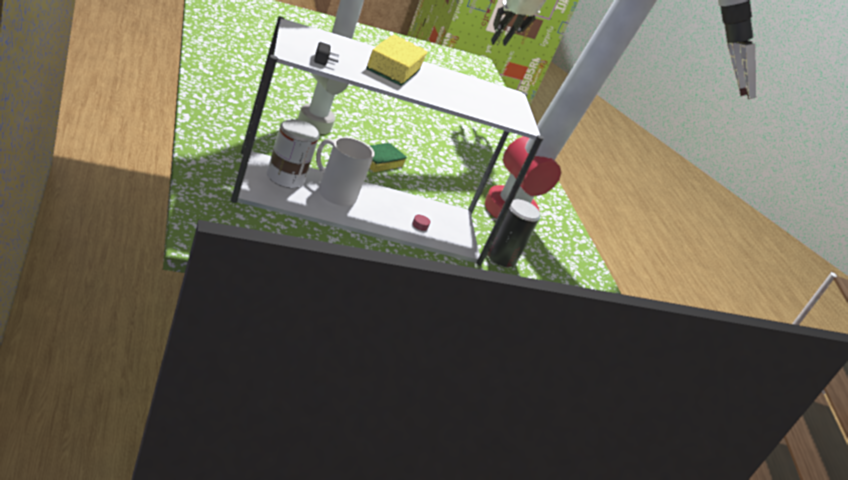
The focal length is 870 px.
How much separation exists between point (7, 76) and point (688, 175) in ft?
11.69

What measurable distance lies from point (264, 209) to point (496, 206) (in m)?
0.51

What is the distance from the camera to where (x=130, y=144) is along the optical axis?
2.79m

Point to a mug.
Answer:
(344, 169)

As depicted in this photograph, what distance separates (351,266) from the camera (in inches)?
37.94

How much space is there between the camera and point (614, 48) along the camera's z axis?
64.93 inches

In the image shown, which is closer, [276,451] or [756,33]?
[276,451]

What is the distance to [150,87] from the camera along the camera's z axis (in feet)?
10.25

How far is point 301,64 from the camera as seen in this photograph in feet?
4.62

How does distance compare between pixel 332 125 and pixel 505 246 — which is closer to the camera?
pixel 505 246

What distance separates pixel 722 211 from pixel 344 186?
9.433 ft

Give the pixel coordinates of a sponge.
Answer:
(396, 60)

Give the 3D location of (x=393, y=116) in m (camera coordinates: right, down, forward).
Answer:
(-0.072, -0.291, 2.055)

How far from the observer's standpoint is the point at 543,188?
5.884 feet

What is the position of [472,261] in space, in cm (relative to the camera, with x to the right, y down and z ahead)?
(9.2, 4.1, 165.9)

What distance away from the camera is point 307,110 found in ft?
6.06

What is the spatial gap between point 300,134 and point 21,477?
0.88 metres

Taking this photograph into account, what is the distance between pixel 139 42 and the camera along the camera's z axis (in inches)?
132.87

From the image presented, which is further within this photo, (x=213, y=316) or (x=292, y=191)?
(x=292, y=191)
